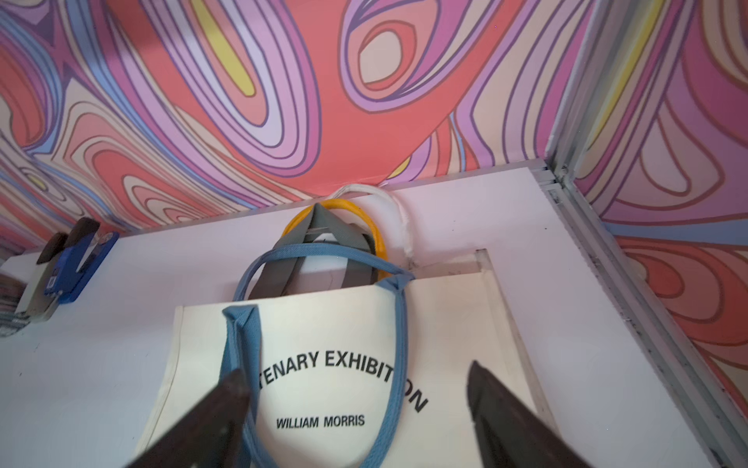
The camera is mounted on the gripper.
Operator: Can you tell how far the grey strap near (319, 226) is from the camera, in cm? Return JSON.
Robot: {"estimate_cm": 38.7}
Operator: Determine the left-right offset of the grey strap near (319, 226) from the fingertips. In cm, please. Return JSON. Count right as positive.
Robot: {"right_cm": -6.5}
